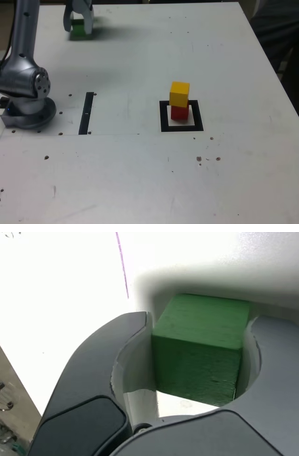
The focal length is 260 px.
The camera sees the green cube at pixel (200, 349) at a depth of 105 millimeters.
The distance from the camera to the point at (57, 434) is 67 millimeters.
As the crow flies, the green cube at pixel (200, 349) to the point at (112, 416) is 50 millimeters.
